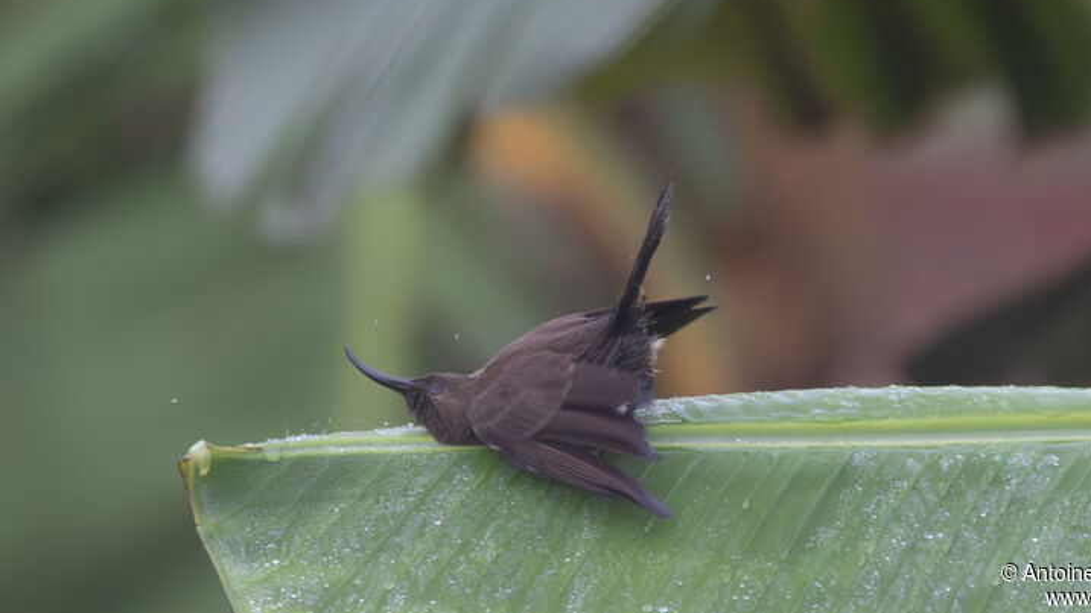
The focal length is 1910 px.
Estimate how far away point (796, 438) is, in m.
0.50
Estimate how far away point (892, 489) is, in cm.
49.4
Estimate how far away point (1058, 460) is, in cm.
49.2
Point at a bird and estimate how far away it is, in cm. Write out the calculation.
Pixel: (563, 388)
Endpoints: (435, 440), (712, 309)
Apparent span = √((712 − 435)² + (440 − 309)²) = 306 px
Real span ≈ 8.2 cm
Distance from the camera = focal length × real span / apparent span = 1910 × 8.2 / 306 = 51.2 cm
